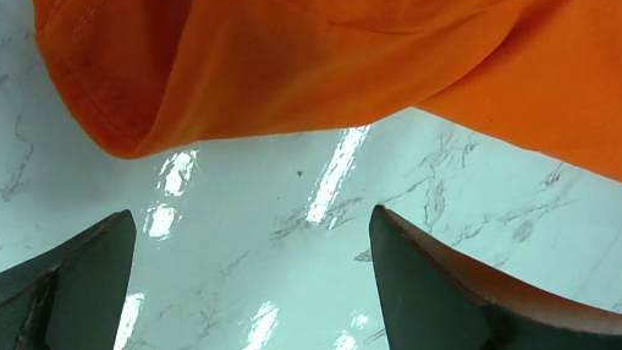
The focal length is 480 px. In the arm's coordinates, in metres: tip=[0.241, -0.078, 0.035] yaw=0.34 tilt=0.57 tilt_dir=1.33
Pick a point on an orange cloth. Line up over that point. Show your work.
Orange cloth: pixel (216, 3)
Spot straight below the gripper: (224, 186)
Error right in the picture ≈ -0.005 m
Error up in the picture ≈ 0.064 m
Picture right, in the arm's axes = (cos(yaw), sin(yaw)) = (cos(0.34), sin(0.34)) = (0.943, 0.333)
Picture up, in the arm's axes = (-sin(yaw), cos(yaw)) = (-0.333, 0.943)
Move = error right * picture right + error up * picture up = -0.005 * (0.943, 0.333) + 0.064 * (-0.333, 0.943) = (-0.026, 0.059) m
Goal = tip + move = (0.241, -0.078) + (-0.026, 0.059) = (0.215, -0.019) m
Length of the move = sqrt((-0.026)^2 + 0.059^2) = 0.064 m
Lined up to begin with (within 0.02 m)? 0.064 >= 0.02, so no
